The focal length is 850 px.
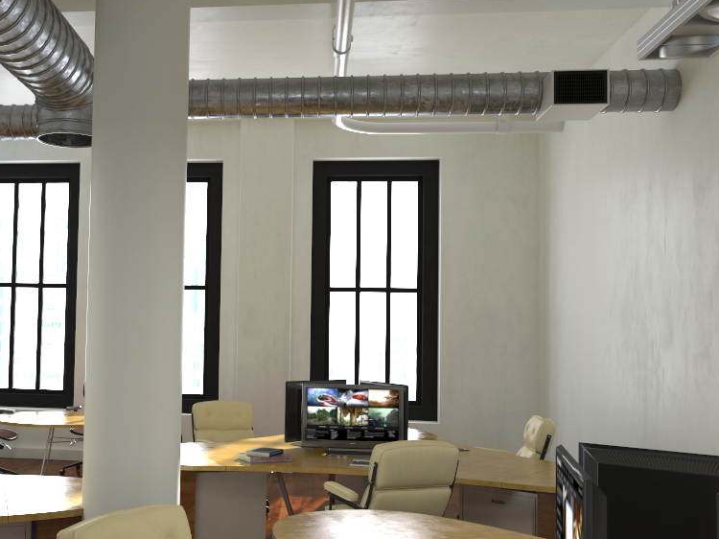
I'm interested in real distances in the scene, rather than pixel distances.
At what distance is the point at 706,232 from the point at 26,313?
1314 cm

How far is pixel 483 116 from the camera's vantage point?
36.3 ft

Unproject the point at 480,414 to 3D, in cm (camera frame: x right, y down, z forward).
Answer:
(145, 179, 1086)

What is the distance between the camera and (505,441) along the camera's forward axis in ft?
35.6

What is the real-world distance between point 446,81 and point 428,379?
500 cm

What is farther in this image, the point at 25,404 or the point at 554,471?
the point at 25,404

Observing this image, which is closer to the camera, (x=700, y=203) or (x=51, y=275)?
(x=700, y=203)

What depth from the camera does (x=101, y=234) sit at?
13.9 feet

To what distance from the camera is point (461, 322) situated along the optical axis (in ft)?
35.9

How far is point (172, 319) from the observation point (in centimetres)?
432

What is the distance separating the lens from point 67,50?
5.36 meters

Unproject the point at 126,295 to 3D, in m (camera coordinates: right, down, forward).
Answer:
(-1.17, 0.13, 4.19)

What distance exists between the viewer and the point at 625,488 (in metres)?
3.17

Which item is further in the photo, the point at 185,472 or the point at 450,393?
the point at 450,393

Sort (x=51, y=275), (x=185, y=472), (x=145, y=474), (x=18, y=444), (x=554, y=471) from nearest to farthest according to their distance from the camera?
(x=145, y=474) → (x=185, y=472) → (x=554, y=471) → (x=18, y=444) → (x=51, y=275)

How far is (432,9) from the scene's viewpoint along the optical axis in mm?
7070

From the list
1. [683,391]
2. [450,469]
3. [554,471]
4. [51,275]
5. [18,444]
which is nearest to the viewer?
[450,469]

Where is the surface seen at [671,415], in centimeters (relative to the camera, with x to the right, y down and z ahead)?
(233, 112, 704)

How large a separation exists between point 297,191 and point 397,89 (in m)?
4.21

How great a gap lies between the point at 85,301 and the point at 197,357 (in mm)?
6841

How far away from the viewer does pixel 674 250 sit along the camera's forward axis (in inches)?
279

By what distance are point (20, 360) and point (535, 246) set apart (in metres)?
10.3

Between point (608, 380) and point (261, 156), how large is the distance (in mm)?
4839
